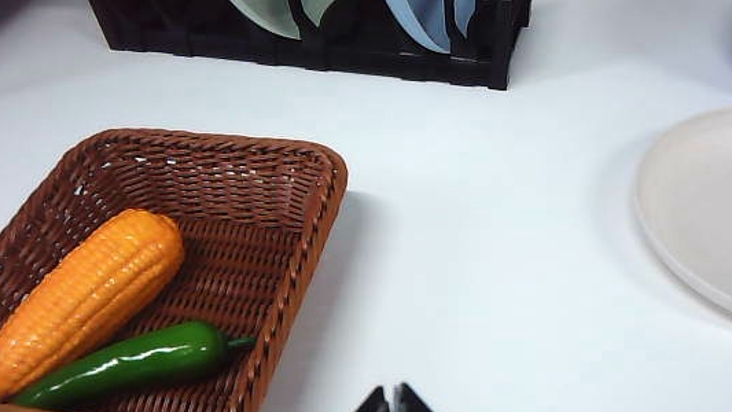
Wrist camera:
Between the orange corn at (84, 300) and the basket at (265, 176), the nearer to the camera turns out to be the orange corn.
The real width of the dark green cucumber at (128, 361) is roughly 0.029 m.
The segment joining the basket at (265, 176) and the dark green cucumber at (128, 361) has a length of 0.152 m.
